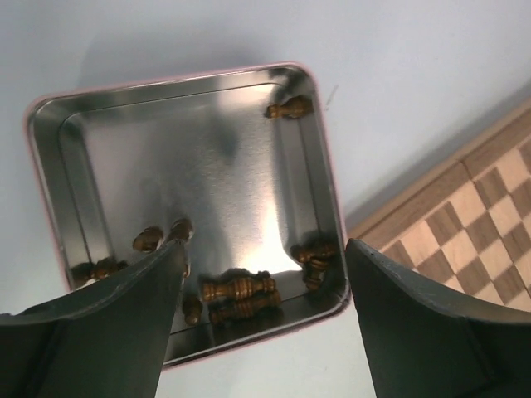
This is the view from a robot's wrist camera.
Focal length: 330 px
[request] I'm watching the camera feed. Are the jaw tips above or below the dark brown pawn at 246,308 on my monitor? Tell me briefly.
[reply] In the image, the jaw tips are above the dark brown pawn at 246,308.
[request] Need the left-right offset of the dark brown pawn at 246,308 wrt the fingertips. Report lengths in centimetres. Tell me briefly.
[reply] Should be 1.5 cm to the left.
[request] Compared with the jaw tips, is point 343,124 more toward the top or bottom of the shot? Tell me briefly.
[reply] Point 343,124 is nearer the top of the shot than the jaw tips.
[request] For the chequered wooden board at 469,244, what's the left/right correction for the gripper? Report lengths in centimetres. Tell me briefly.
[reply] 18.3 cm to the right, approximately.
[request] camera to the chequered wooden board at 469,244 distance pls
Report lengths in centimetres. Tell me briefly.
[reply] 29.0 cm.
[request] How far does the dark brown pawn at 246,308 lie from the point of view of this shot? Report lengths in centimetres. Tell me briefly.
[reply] 25.1 cm from the camera.
